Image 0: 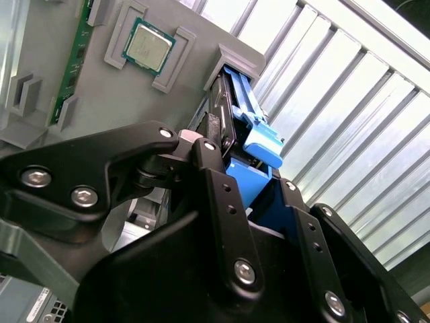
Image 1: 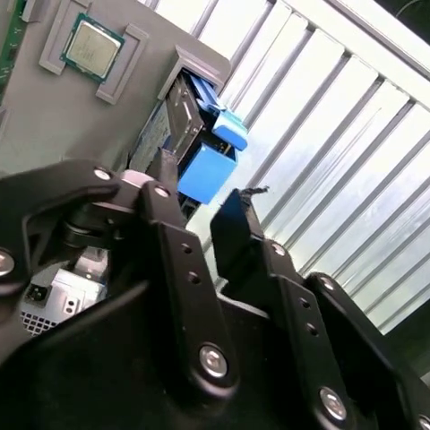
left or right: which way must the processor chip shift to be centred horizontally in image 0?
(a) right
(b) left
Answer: (a) right
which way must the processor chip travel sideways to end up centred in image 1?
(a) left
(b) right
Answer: (b) right
